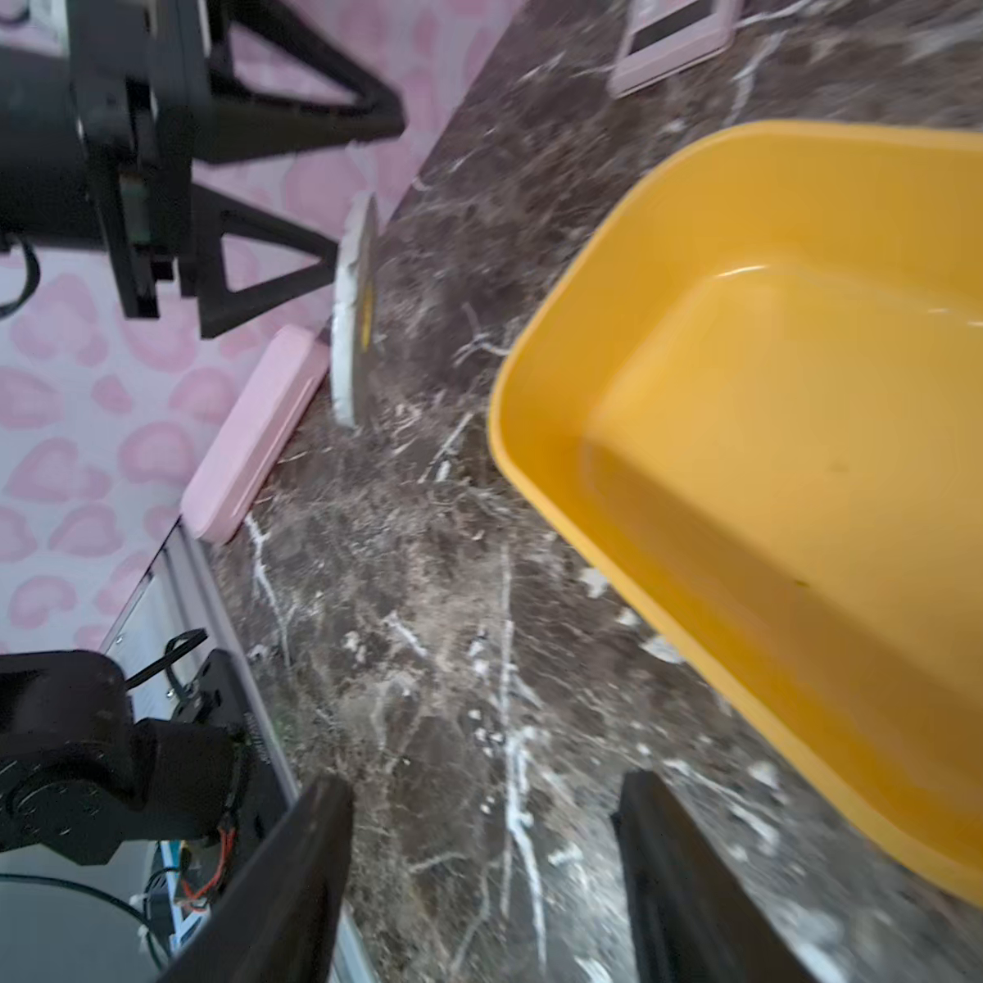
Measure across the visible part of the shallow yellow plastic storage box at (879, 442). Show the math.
Actual size ≈ 19.7 cm
Endpoints: (879, 129), (879, 843)
Apparent size = 843 - 129 = 714 px
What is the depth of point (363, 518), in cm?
39.2
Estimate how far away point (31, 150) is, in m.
0.161
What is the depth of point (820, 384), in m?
0.229
